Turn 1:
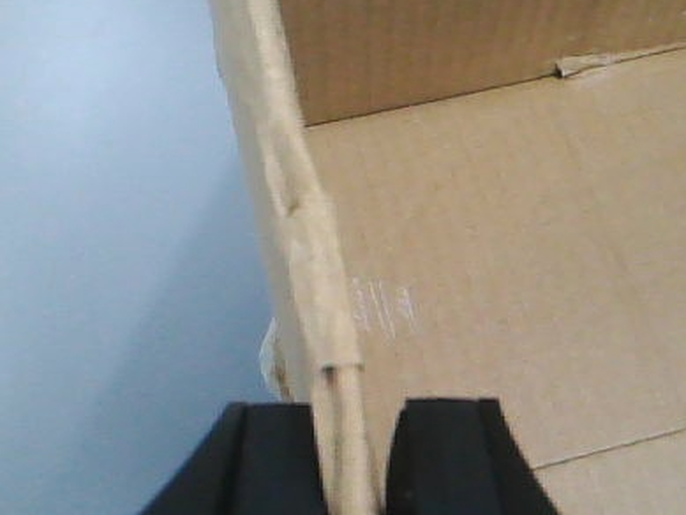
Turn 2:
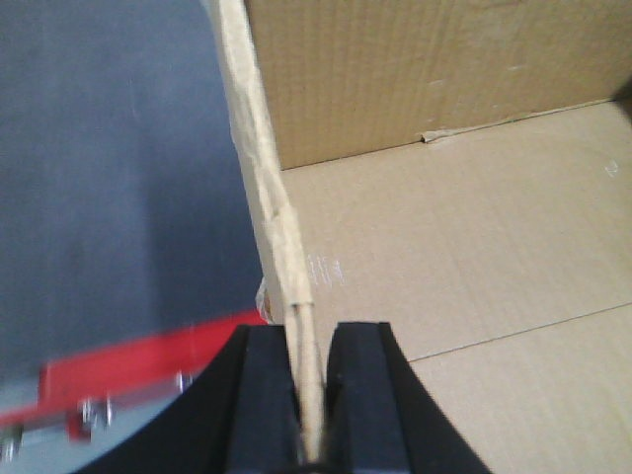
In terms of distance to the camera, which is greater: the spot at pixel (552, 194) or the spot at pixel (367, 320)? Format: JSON {"answer": "spot at pixel (552, 194)"}
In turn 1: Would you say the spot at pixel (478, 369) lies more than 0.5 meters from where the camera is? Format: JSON {"answer": false}
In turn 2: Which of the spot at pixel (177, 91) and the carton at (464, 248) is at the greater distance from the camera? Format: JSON {"answer": "spot at pixel (177, 91)"}
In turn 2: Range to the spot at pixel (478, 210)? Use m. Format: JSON {"answer_m": 0.329}
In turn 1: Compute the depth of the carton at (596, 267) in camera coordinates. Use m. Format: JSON {"answer_m": 0.320}
